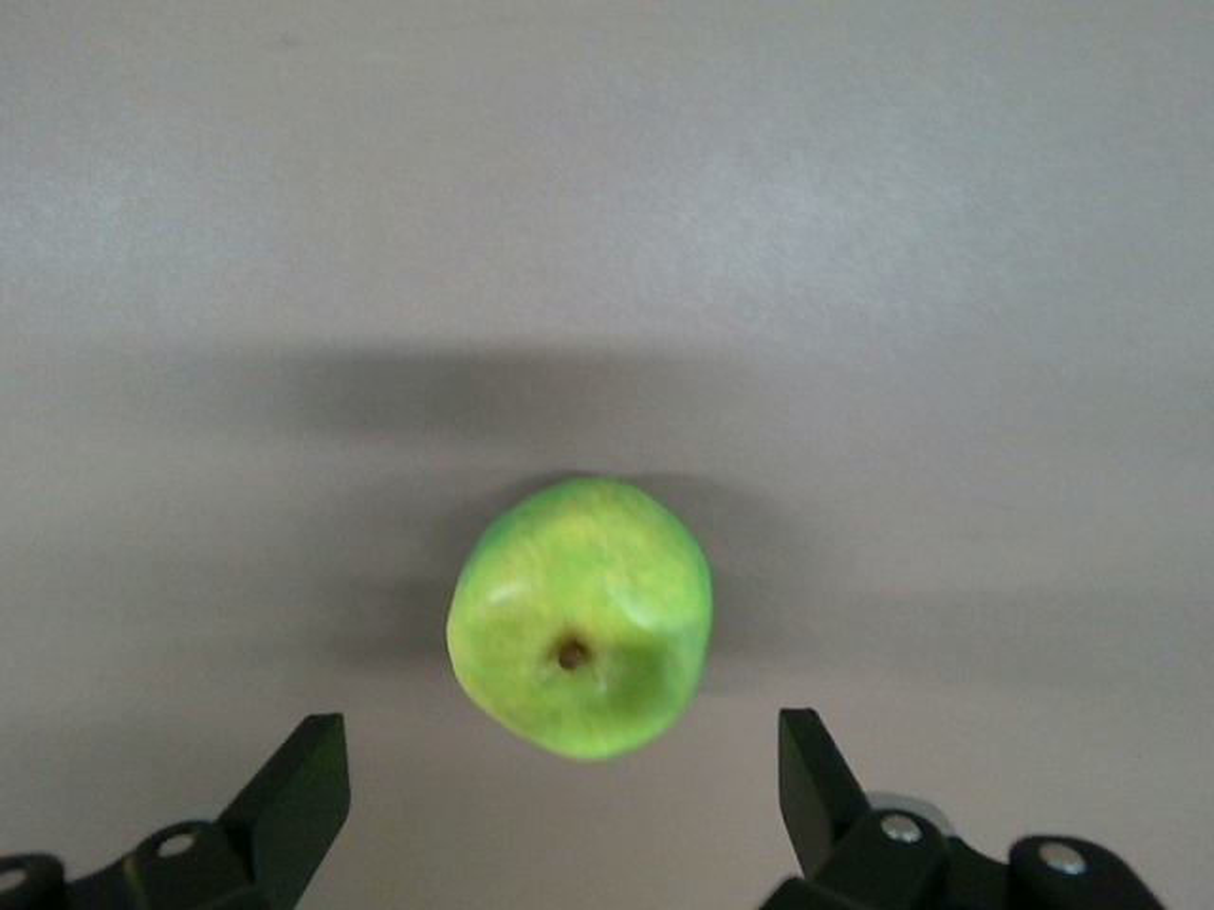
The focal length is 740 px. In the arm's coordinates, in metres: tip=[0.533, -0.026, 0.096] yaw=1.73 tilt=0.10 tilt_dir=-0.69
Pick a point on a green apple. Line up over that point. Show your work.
Green apple: at (579, 624)
Where the gripper would land: (580, 655)
Error right in the picture ~ -0.001 m
Error up in the picture ~ 0.009 m
Picture right, in the arm's axes = (cos(yaw), sin(yaw)) = (cos(1.73), sin(1.73)) = (-0.159, 0.987)
Picture up, in the arm's axes = (-sin(yaw), cos(yaw)) = (-0.987, -0.159)
Move = error right * picture right + error up * picture up = -0.001 * (-0.159, 0.987) + 0.009 * (-0.987, -0.159) = (-0.009, -0.002) m
Target = tip + move = (0.533, -0.026) + (-0.009, -0.002) = (0.524, -0.028) m
Length of the move = sqrt((-0.009)**2 + (-0.002)**2) = 0.009 m
Lined up before moving (within 0.02 m)? 0.009 < 0.02, so yes
